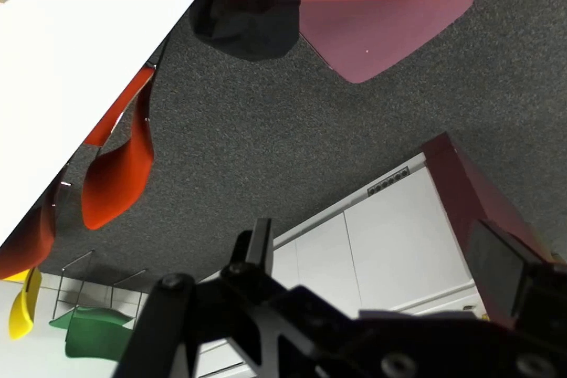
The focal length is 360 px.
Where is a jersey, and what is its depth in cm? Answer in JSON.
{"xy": [247, 29], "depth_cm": 63.6}
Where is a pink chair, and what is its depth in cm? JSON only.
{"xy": [379, 39], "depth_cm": 103.8}
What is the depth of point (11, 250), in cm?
130.8
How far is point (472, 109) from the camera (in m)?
1.952
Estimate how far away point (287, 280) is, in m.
2.509
